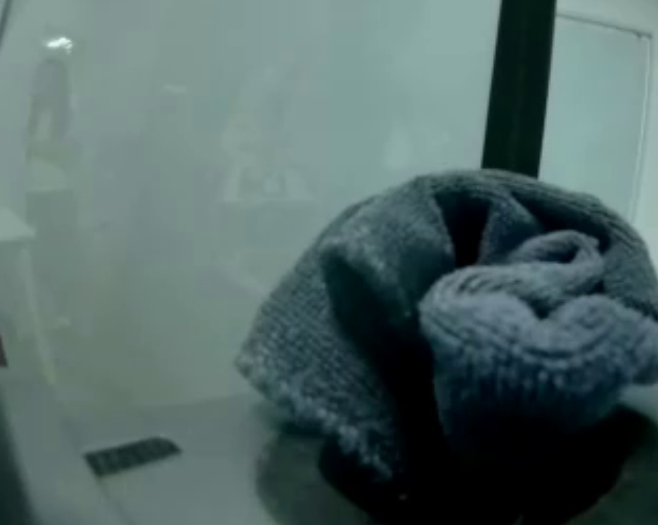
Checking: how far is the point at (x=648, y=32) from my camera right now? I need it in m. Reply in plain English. Its depth is about 0.96 m.
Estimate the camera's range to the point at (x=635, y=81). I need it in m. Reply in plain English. About 1.11 m.
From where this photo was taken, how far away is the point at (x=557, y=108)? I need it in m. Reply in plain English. The camera is 1.41 m from the point at (x=557, y=108).
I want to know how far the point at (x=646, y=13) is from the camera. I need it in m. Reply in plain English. 0.94 m.
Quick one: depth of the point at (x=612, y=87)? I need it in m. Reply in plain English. Depth: 1.20 m.
